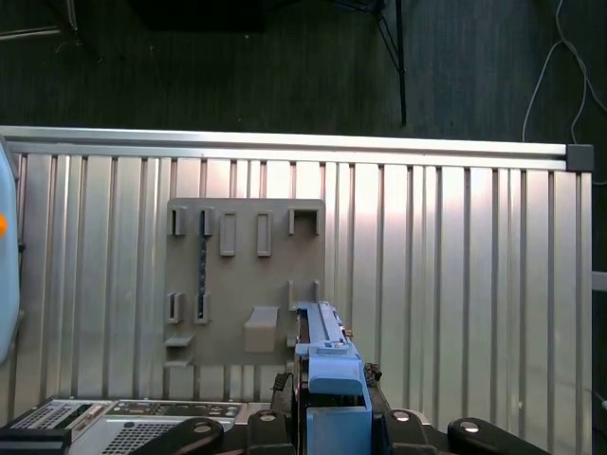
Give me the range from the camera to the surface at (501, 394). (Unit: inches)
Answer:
The camera is 19.8 in from the surface at (501, 394).
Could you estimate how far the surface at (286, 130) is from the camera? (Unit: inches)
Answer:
Looks like 51.9 in.
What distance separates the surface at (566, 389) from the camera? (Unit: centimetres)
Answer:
Depth: 50.7 cm.
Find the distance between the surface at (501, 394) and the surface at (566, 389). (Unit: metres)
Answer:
Around 0.091 m, point to point.
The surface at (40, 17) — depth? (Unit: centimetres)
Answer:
That's 129.7 cm.
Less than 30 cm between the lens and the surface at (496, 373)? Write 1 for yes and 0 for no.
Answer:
0
